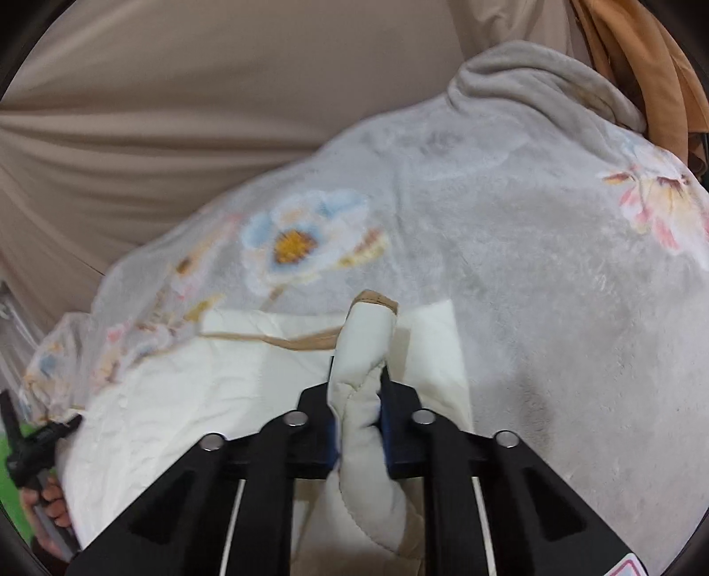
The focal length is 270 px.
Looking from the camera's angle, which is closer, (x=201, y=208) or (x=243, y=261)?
(x=243, y=261)

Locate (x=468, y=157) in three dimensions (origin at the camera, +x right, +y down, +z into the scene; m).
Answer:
(0.134, -0.168, 0.278)

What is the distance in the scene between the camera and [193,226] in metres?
0.480

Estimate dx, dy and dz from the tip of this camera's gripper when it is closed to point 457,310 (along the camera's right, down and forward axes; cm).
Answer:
(6.8, -2.8, 5.0)

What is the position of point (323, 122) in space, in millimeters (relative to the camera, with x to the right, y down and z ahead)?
(-60, -312, 413)

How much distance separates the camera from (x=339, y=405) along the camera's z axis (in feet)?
0.300

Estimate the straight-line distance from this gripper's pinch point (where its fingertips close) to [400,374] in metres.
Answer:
0.042

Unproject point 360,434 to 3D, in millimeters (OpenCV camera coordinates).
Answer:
(1, 45, 82)

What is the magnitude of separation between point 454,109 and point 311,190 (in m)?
0.267

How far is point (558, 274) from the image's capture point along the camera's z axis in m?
0.159

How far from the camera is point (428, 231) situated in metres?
0.233

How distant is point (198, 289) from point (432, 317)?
31.4cm

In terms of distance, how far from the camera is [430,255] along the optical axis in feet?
0.711

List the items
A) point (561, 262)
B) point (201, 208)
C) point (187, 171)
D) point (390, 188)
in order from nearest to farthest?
point (561, 262)
point (390, 188)
point (187, 171)
point (201, 208)

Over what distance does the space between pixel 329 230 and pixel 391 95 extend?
31.7 cm

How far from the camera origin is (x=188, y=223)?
489mm

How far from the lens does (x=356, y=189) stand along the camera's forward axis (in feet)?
1.044

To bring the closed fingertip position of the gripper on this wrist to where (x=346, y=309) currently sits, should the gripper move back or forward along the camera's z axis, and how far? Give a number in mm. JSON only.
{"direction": "forward", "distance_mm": 96}

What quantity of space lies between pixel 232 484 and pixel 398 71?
547 millimetres

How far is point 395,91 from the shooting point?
0.386 metres

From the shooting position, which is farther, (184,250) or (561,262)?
(184,250)

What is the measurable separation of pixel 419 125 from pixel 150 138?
0.463 meters

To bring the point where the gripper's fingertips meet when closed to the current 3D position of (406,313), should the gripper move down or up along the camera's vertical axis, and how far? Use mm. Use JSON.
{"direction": "up", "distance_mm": 25}

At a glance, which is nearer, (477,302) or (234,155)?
(477,302)

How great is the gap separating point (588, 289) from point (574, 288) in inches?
0.44

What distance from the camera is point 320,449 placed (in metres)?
0.071

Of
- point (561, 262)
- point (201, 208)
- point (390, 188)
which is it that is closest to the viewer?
point (561, 262)
